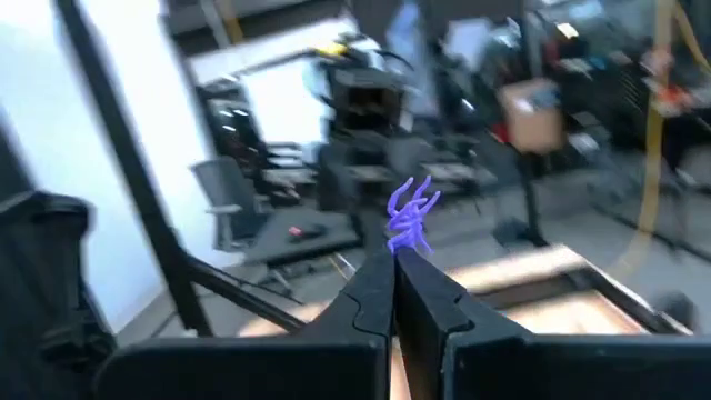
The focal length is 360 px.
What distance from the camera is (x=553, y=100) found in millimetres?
2051

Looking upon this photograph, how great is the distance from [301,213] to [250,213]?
1672mm

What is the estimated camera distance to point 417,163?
30.0cm

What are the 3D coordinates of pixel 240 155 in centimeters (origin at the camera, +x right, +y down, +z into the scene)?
(-120.7, -44.2, 354.3)

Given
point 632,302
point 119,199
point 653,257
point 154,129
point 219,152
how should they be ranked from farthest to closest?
point 219,152 → point 154,129 → point 119,199 → point 653,257 → point 632,302

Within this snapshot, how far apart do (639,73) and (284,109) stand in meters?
2.469

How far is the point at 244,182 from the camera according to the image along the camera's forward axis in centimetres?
303.8

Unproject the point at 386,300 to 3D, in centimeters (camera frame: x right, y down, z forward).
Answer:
(0.5, 2.0, 7.0)

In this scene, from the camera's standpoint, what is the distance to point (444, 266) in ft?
8.461

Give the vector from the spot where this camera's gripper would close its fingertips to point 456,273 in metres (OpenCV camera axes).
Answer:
(0.204, 0.152, 0.711)

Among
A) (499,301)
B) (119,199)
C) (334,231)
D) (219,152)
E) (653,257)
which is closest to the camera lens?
(499,301)

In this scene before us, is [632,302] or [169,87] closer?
[632,302]

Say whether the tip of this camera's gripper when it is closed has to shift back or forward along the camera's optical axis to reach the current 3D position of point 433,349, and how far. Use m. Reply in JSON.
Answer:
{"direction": "back", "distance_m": 0.044}

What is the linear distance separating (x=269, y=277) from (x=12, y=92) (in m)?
2.026

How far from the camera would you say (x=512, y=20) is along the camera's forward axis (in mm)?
3197

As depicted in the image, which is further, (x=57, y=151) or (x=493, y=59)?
(x=493, y=59)

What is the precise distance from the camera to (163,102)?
311.0cm

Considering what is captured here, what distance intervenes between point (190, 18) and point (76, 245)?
3142mm

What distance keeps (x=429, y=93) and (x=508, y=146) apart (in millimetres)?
1647

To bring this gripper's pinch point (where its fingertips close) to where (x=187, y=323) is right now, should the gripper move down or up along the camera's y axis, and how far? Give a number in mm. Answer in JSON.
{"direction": "down", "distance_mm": 205}

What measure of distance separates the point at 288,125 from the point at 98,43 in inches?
102.58

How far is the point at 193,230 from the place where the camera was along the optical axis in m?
3.196

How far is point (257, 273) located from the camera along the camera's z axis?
3080 millimetres

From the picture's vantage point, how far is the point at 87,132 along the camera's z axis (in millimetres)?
2450

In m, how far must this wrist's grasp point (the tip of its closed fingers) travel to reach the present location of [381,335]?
0.053

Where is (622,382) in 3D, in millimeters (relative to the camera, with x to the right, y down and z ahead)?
(25, 18, 35)
